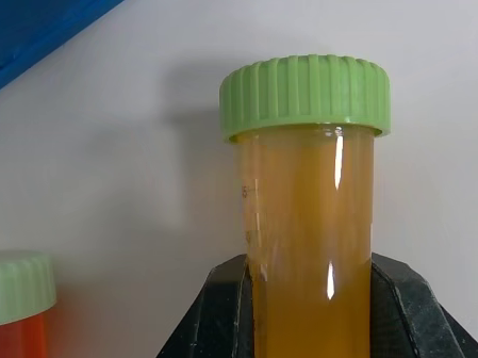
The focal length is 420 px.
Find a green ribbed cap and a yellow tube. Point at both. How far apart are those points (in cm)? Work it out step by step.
Green ribbed cap: at (313, 88), depth ~ 7.5 cm
Yellow tube: at (306, 174), depth ~ 7.9 cm
Gap in the image plane ~ 1.5 cm
Depth gap = 7.9 - 7.5 = 0.4 cm
Distance = sqrt(gap in the image plane**2 + depth gap**2) = sqrt(1.5**2 + 0.4**2) = 1.6 cm
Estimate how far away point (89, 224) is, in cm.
11.3
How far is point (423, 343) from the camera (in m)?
0.064
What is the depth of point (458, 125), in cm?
10.3
